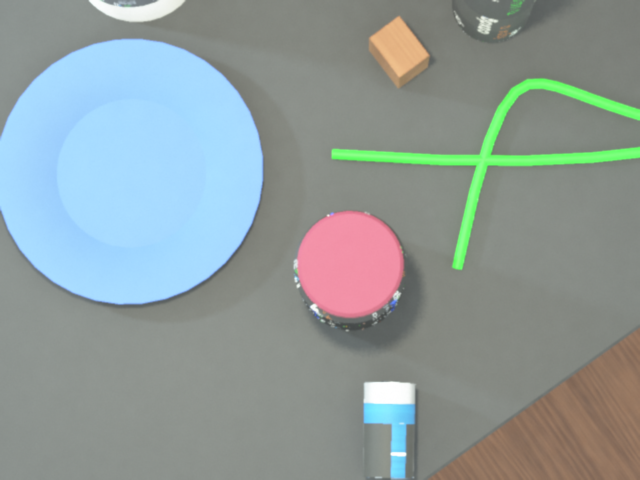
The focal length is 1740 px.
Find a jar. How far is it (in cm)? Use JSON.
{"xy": [350, 269], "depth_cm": 105.7}
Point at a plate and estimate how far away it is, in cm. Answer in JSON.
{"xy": [129, 171], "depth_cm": 116.8}
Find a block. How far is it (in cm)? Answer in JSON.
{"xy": [398, 52], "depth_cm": 113.7}
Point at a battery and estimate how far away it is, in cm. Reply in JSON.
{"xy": [389, 430], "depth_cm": 111.6}
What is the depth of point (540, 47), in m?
1.174
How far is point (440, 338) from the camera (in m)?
1.155
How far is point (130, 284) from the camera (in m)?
1.151
